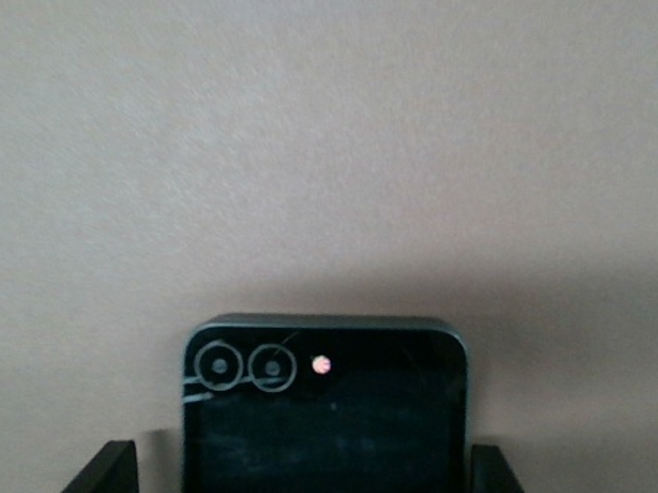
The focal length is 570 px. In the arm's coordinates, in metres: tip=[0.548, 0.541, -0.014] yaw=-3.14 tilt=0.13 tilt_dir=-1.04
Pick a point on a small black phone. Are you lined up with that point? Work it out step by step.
Small black phone: pixel (325, 455)
Spot straight below the gripper: (308, 458)
Error right in the picture ≈ 0.007 m
Error up in the picture ≈ 0.008 m
Picture right, in the arm's axes = (cos(yaw), sin(yaw)) = (cos(-3.14), sin(-3.14)) = (-1.000, -0.002)
Picture up, in the arm's axes = (-sin(yaw), cos(yaw)) = (0.002, -1.000)
Move = error right × picture right + error up × picture up = 0.007 × (-1.000, -0.002) + 0.008 × (0.002, -1.000) = (-0.007, -0.008) m
Target = tip + move = (0.548, 0.541) + (-0.007, -0.008) = (0.541, 0.533) m
Length of the move = √((-0.007)² + (-0.008)²) = 0.011 m
Lined up (within 0.02 m)? 0.011 < 0.02, so yes
